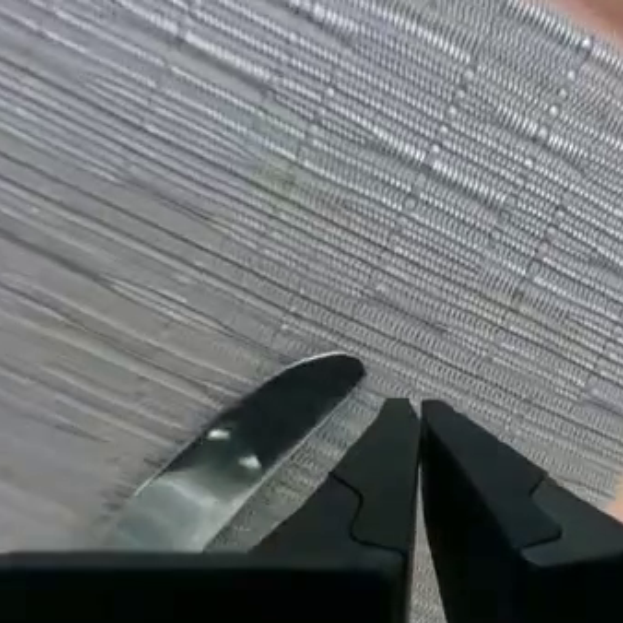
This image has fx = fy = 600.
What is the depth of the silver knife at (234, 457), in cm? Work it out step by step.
Real size ≈ 1.7 cm
Edge pixels: (205, 428), (261, 484)
Size in pixels = √((261 - 205)² + (484 - 428)²) = 79 px
Depth = focal length × real size / size in pixels = 600 × 1.7 / 79 = 12.9 cm
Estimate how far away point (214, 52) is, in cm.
11.8
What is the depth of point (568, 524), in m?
0.06
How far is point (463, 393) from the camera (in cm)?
13.4
